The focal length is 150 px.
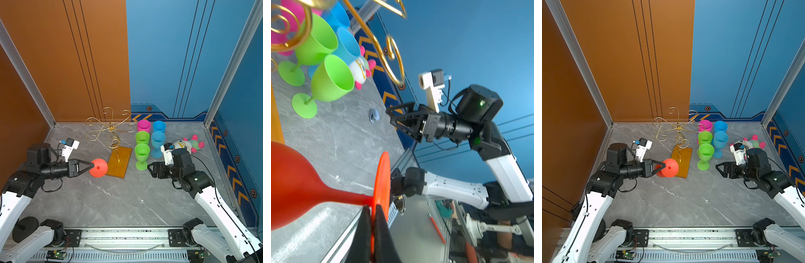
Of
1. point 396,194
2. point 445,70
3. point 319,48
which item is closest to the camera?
point 319,48

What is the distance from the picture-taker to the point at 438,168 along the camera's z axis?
0.875m

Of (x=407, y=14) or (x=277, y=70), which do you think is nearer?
(x=277, y=70)

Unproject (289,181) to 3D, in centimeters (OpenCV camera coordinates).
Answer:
(-7.3, 3.1, 8.3)

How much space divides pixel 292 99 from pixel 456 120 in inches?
16.72

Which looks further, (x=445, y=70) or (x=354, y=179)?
(x=445, y=70)

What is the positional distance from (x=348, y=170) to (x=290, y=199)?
0.393 metres

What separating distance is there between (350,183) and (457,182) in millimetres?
355

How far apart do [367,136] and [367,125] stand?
5.3 centimetres

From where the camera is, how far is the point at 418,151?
0.886 metres

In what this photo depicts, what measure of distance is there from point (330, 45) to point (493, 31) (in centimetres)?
63.1

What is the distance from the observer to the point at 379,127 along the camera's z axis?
0.681 m

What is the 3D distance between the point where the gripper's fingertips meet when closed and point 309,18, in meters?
0.210

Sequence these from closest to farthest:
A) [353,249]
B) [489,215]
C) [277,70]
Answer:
[353,249]
[277,70]
[489,215]

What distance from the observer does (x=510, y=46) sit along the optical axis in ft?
2.145

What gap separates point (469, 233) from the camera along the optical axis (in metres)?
1.284

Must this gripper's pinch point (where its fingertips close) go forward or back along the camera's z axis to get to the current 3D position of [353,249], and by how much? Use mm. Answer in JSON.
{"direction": "back", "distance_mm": 33}

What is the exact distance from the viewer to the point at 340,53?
1.199ft

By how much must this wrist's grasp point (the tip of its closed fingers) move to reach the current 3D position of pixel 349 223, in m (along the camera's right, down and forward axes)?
(-0.132, 0.196, 0.311)

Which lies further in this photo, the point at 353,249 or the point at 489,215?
the point at 489,215

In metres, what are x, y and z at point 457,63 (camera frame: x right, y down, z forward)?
(0.236, -0.284, 0.718)

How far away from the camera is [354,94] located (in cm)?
60.1

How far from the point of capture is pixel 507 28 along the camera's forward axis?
64.1cm

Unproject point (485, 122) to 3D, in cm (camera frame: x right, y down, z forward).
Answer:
(17.9, -1.9, 37.5)

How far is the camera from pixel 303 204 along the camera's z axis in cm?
8.7

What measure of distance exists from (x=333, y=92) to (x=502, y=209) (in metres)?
0.547

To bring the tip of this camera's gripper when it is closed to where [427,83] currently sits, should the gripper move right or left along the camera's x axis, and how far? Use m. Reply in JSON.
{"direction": "right", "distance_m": 0.071}
